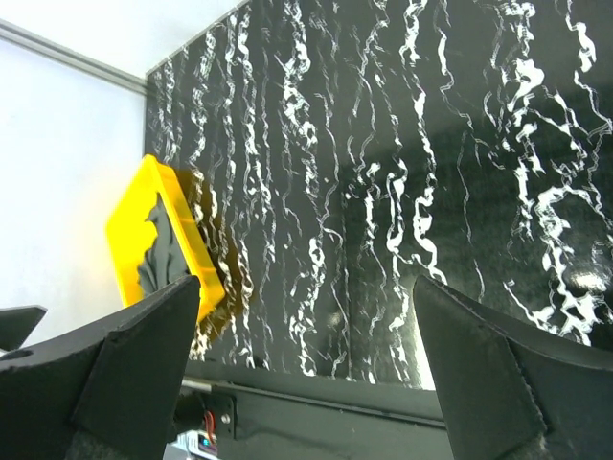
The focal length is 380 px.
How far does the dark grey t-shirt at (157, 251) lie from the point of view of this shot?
79.7cm
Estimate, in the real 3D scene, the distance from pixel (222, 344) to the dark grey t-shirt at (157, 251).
25.9cm
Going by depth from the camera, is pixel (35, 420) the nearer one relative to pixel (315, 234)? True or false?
true
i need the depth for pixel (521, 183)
40.4cm
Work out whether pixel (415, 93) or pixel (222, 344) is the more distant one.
pixel (222, 344)
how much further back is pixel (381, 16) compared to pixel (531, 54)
12.7cm
